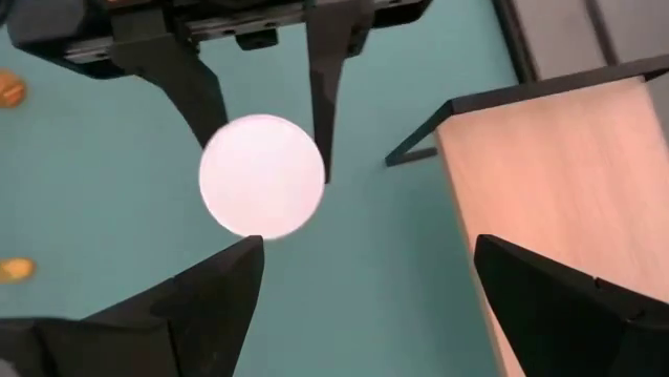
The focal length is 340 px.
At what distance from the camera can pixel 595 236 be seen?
0.27 metres

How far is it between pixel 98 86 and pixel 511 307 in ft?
1.50

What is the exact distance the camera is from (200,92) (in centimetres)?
14.6

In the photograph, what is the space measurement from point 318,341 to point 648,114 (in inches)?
14.88

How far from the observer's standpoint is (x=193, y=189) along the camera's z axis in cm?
38.2

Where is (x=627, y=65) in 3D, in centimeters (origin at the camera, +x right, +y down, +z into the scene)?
(22.2, -9.3, 25.4)

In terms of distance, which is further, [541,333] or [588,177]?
[588,177]

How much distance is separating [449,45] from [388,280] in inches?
12.24

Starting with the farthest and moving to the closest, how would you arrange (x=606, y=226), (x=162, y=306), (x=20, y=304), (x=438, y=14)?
(x=438, y=14) → (x=20, y=304) → (x=606, y=226) → (x=162, y=306)

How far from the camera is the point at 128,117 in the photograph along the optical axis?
0.38 meters

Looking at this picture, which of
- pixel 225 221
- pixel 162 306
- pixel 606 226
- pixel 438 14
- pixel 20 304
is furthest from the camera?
pixel 438 14

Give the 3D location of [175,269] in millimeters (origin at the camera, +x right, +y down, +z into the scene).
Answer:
(-173, 88, 368)

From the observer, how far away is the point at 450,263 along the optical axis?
402mm

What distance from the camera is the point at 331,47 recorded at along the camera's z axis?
145 mm

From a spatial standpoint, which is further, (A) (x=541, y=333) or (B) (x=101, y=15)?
(B) (x=101, y=15)

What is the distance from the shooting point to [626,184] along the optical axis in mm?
274

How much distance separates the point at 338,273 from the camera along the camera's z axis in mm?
386

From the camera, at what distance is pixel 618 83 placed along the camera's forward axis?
0.29m

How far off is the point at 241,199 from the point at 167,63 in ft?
0.22

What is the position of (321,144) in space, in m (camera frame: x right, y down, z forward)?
(-0.006, -0.020, 0.156)

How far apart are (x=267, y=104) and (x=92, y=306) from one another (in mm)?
288
